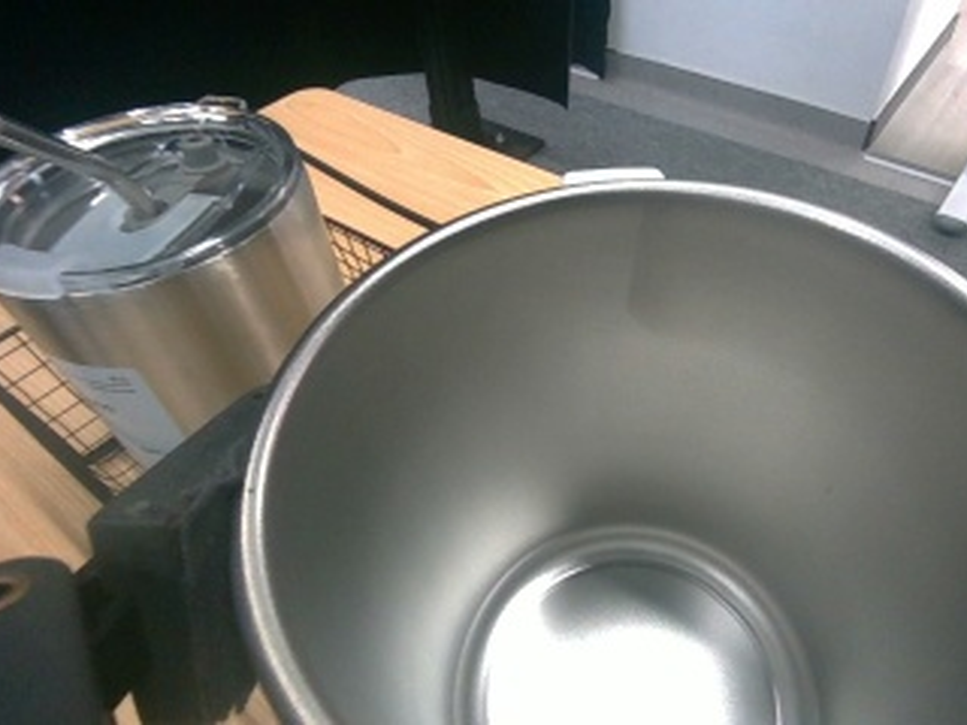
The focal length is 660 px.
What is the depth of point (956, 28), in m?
2.117
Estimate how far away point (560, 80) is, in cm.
144.3
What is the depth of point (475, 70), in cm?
146.6
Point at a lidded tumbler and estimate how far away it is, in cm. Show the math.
Pixel: (152, 258)
Endpoints: (19, 322), (269, 122)
Apparent size = √((269 − 19)² + (322 − 122)²) = 320 px
Actual size ≈ 8.5 cm
Distance from the camera = focal length × actual size / apparent size = 660 × 8.5 / 320 = 17.5 cm
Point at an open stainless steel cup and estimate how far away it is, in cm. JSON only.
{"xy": [696, 454], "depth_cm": 10.4}
